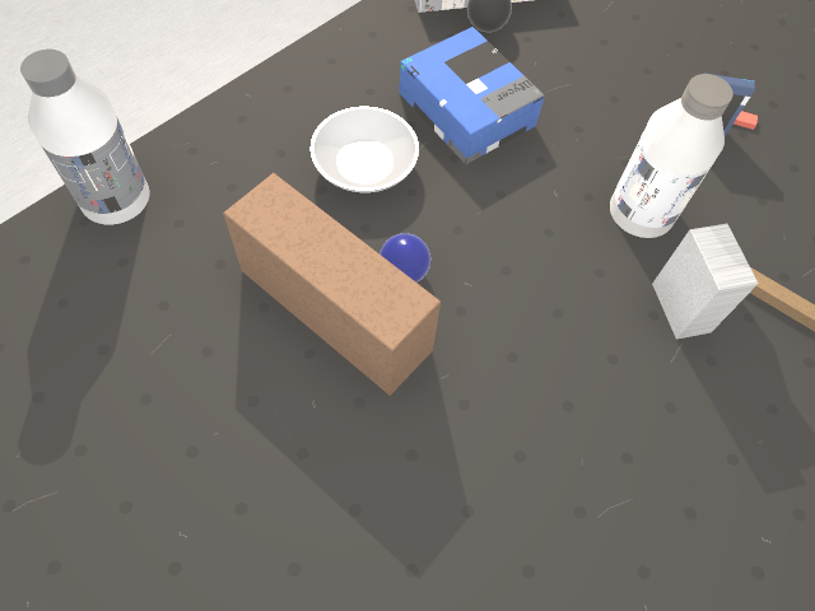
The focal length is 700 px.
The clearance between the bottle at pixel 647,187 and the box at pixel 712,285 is 42 mm.
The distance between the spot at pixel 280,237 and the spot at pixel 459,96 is 221 mm.
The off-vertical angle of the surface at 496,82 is 90°.
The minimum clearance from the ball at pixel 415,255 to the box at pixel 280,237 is 17 mm.
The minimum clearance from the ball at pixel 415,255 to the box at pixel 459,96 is 103 mm.
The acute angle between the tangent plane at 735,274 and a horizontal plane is 0°.
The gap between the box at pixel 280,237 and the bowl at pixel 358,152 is 51 mm.
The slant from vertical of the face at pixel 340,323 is 0°.
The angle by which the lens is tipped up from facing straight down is 28°.
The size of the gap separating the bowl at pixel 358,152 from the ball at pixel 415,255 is 47 mm.
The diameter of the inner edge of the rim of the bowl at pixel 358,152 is 84 mm.
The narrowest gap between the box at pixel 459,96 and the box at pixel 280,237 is 155 mm.
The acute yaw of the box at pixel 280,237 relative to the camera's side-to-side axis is 41°.
